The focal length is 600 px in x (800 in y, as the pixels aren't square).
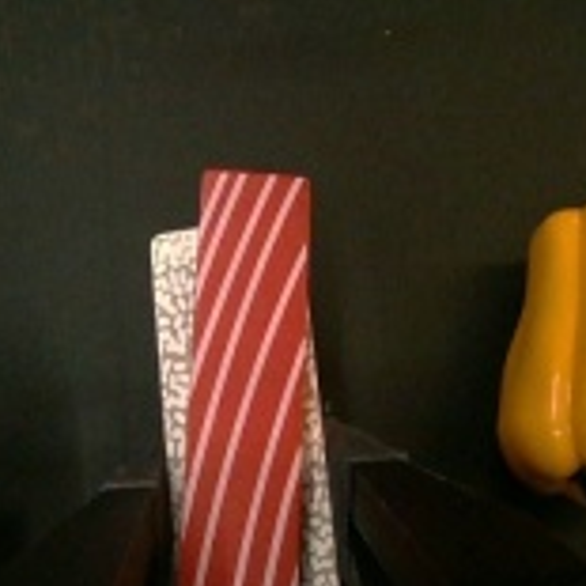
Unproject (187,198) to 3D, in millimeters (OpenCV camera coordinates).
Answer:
(-32, -21, 180)

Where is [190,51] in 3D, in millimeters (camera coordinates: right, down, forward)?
(-32, -56, 187)

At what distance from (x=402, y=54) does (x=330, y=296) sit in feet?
0.203

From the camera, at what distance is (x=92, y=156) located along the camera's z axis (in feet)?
0.589

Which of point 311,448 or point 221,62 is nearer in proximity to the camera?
point 311,448

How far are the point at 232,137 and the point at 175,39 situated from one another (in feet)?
0.098

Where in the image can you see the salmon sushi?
(243, 406)

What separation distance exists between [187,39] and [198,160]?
0.030 m

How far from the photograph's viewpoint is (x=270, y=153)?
0.185 m

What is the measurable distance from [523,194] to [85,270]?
0.134m

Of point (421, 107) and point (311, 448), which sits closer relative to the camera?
point (311, 448)

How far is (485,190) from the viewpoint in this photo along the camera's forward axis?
0.189 metres

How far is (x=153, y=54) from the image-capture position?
0.611 feet

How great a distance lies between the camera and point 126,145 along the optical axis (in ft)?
0.594

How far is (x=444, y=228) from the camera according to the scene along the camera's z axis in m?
0.186

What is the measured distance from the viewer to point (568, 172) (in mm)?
192

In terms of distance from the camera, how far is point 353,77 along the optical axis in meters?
0.190
